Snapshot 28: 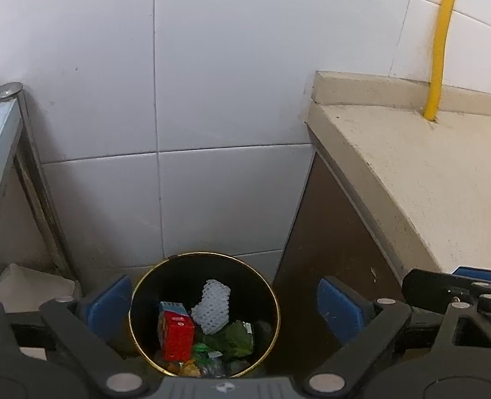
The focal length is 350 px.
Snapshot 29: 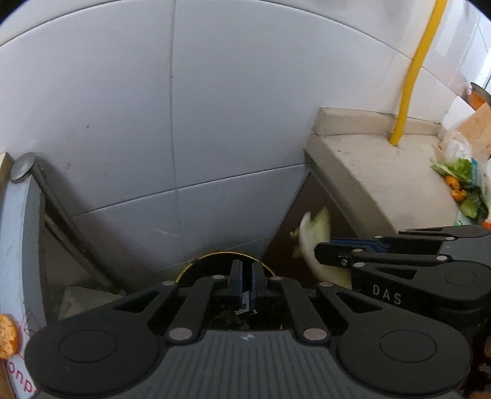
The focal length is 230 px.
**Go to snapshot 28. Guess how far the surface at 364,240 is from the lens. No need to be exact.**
Looks like 15in.

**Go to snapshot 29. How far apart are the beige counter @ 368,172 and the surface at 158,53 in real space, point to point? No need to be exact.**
Close to 12in.

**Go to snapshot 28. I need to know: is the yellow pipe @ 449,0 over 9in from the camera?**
yes

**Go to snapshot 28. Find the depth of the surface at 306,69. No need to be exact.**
Around 16in.

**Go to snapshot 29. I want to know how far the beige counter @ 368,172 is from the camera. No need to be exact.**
About 11in.

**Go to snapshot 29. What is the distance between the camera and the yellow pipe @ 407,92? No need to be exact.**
It's 12in away.

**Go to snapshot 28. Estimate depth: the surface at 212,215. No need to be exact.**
It's roughly 21in from the lens.

